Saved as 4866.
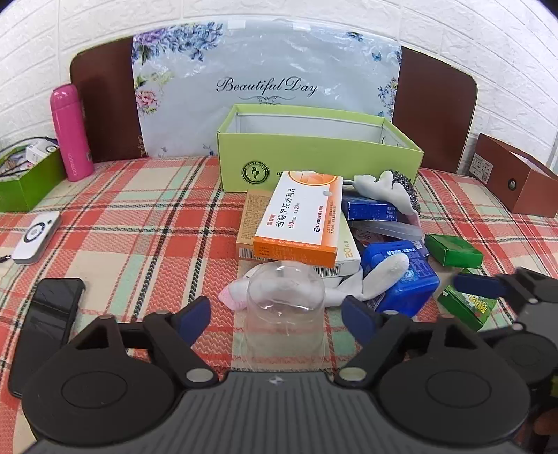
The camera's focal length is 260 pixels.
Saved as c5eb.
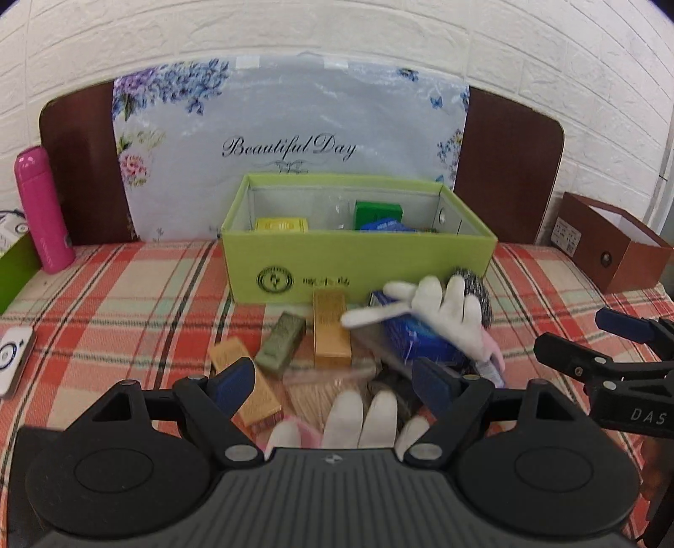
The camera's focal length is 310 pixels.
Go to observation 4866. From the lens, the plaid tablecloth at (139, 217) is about 304 millimeters away.
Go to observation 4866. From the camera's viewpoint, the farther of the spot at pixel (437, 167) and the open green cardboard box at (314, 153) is the spot at pixel (437, 167).
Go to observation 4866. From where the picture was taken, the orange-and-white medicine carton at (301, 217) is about 216 millimeters away.
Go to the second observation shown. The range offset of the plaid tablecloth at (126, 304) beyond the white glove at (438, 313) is 62 millimeters.
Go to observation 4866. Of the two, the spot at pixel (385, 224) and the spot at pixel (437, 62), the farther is the spot at pixel (437, 62).
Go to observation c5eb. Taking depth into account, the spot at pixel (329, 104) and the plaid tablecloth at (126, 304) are 336 millimeters apart.
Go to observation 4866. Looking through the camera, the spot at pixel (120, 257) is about 250 millimeters away.
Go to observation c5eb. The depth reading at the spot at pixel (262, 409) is 207 millimeters.
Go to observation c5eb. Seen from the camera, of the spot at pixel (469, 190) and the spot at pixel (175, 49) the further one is the spot at pixel (469, 190).
